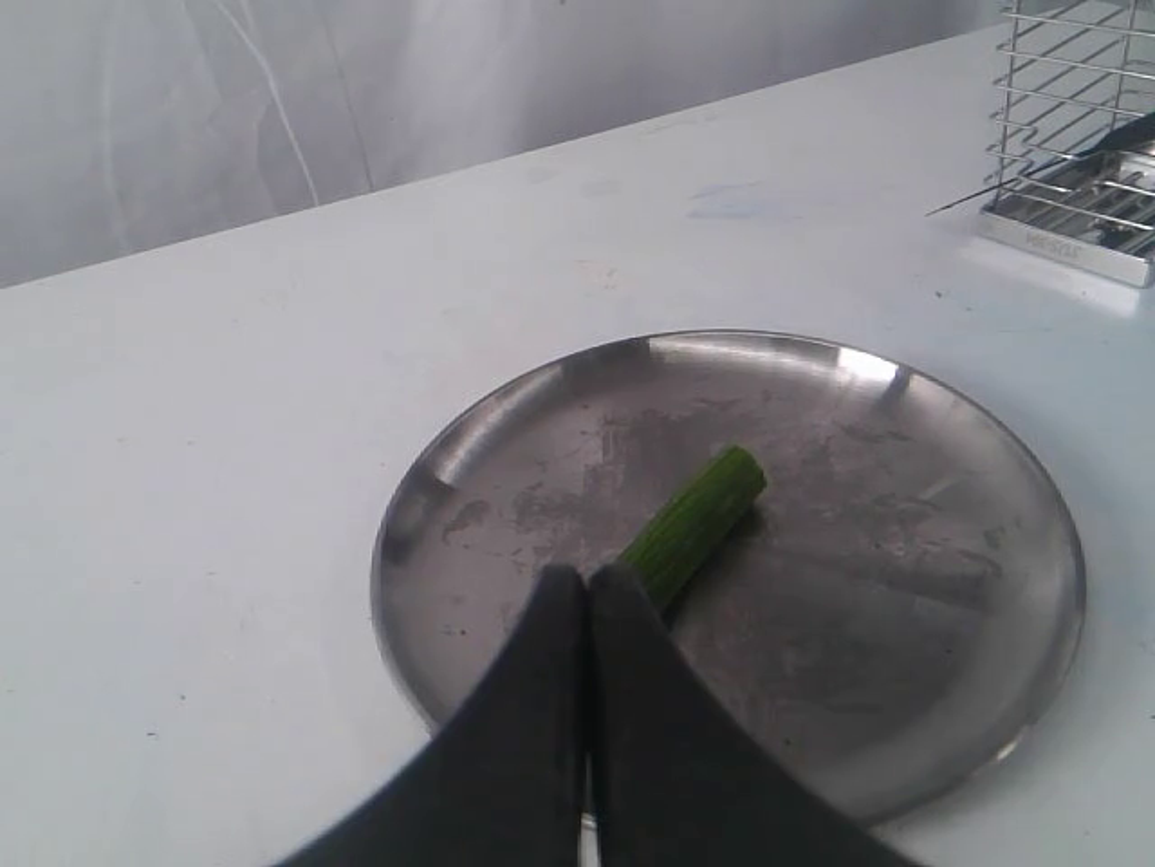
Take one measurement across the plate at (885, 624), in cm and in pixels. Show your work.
Real size ≈ 24.8 cm
Edges: (402, 481), (1078, 634)
Size in the image = √((1078 - 402)² + (634 - 481)²) = 693 px
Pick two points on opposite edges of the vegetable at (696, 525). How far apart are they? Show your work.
Real size ≈ 2.5 cm
Edges: (669, 501), (719, 545)
Size in the image = √((719 - 669)² + (545 - 501)²) = 67 px
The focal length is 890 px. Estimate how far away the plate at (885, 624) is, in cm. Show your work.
Depth = focal length · real size / size in the image = 890 · 24.8 / 693 = 31.8 cm
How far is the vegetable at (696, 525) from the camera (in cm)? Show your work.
Depth = focal length · real size / size in the image = 890 · 2.5 / 67 = 33.2 cm
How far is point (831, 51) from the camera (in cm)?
85.5
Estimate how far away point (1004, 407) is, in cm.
39.0
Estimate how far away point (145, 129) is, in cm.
67.0
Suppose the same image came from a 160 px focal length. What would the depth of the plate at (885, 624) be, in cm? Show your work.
Depth = focal length · real size / size in the image = 160 · 24.8 / 693 = 5.7 cm
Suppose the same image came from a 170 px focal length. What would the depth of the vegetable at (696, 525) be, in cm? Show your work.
Depth = focal length · real size / size in the image = 170 · 2.5 / 67 = 6.3 cm
